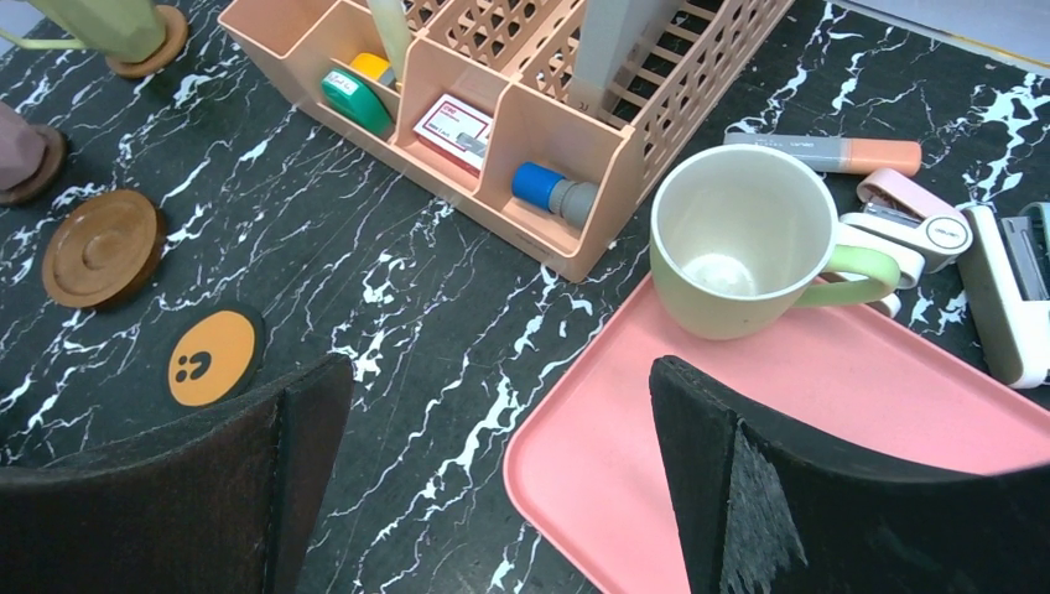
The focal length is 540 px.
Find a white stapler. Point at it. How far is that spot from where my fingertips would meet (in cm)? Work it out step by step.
Where the fingertips would meet: pixel (497, 366), depth ≈ 14.9 cm
White stapler: pixel (1004, 260), depth ≈ 28.9 cm
Forward = object depth − fingertip depth = 28.9 − 14.9 = 14.0 cm
Right of the fingertips ≈ 26.8 cm
Down from the fingertips ≈ -4.0 cm
Total distance = √(forward² + right² + down²) = √(14.0² + 26.8² + (-4.0)²) = 30.5 cm
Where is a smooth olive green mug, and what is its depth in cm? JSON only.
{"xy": [746, 217], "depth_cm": 29.8}
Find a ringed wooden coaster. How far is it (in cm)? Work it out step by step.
Position in the image: (107, 241)
Opposite edges: (55, 300), (152, 204)
Size in pixels = √((152 − 55)² + (300 − 204)²) = 136 px
True size ≈ 10.9 cm
Depth = focal length × true size / size in pixels = 540 × 10.9 / 136 = 43.3 cm
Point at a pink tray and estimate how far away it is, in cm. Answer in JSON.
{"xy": [887, 392], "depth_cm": 30.0}
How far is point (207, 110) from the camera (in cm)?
49.6
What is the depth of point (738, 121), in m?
0.383
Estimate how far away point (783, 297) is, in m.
0.234
